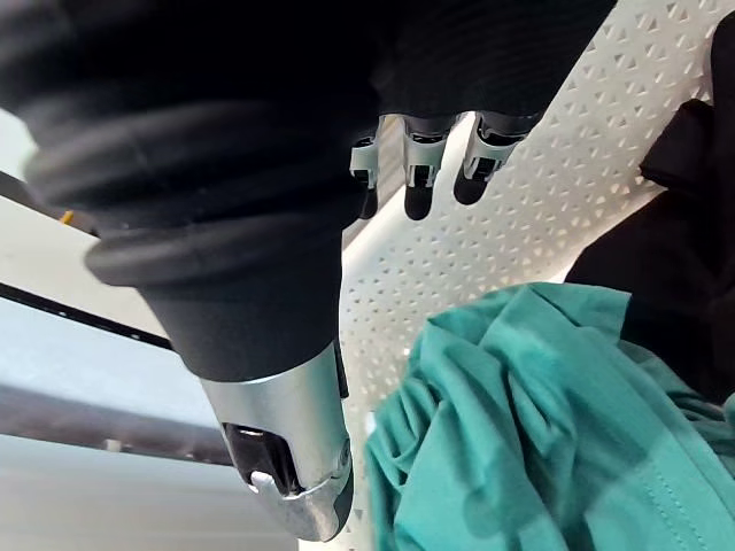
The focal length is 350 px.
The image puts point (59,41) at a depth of 3.4 cm.
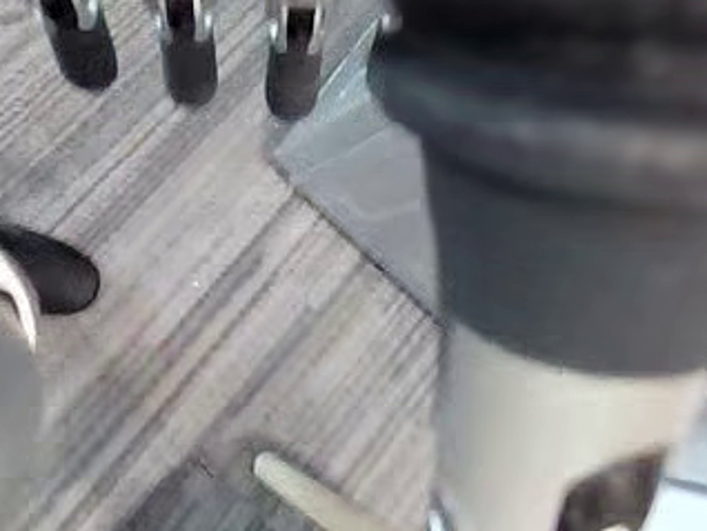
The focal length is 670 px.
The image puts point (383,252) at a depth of 66.1 cm.
